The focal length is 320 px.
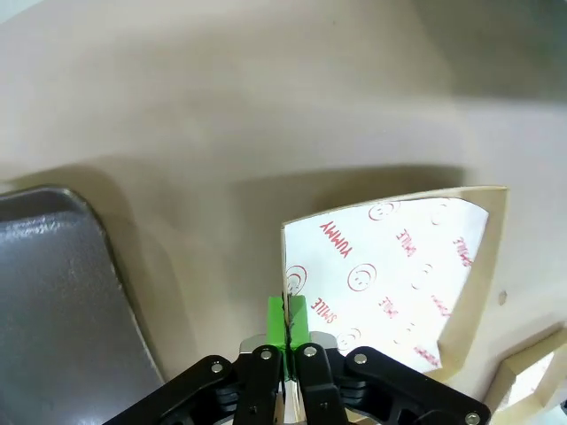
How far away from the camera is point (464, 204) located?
5.99 inches

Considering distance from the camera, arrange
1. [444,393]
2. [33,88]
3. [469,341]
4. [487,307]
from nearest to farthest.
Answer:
1. [444,393]
2. [33,88]
3. [469,341]
4. [487,307]

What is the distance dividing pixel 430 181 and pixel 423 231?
31 millimetres

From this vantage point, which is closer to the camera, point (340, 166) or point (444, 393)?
point (444, 393)

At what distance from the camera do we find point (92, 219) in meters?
0.151

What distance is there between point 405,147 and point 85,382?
273mm

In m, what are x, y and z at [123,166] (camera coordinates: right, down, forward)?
(-0.080, -0.025, 0.147)

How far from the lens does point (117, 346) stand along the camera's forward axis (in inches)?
7.10

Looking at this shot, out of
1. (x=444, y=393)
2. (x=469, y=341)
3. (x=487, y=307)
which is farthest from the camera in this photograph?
(x=487, y=307)

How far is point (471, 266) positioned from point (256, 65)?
6.43 inches

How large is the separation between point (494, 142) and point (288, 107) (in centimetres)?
12.9

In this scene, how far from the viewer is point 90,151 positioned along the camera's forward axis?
142 mm

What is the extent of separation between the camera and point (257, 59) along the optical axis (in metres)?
0.138

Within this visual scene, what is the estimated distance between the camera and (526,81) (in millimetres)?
152

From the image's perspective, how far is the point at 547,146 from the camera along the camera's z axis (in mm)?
168

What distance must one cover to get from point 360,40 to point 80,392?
31.0 centimetres

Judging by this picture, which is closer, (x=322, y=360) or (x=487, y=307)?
(x=322, y=360)

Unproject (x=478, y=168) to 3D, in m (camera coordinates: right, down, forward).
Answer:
(0.119, -0.029, 0.168)

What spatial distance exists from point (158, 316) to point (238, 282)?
56mm

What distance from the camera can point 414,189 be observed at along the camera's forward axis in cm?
16.7

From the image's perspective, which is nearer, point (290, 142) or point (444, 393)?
point (444, 393)

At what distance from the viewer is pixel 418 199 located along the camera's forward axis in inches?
5.80

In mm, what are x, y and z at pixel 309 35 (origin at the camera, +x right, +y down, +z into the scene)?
(13, -86, 136)
